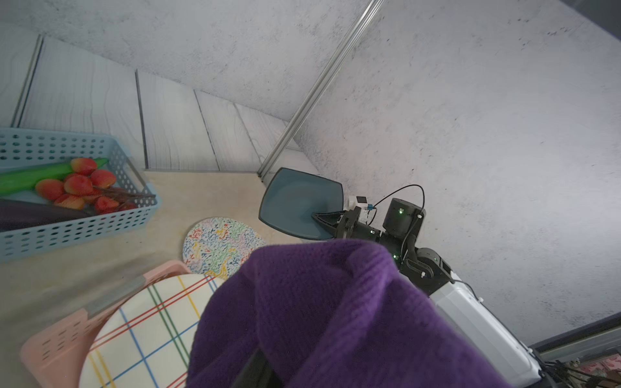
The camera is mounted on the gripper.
How much farther than point x=265, y=351 is point x=166, y=22 from the camera? Answer: About 0.359 m.
What's the length of the vector from point x=557, y=280 to point x=446, y=38? Answer: About 0.662 m.
What's the z-distance of point x=143, y=135 from the camera? Answer: Depth: 0.552 m.
Give me the range from the camera to point x=129, y=323. Answer: It's roughly 0.363 m from the lens.
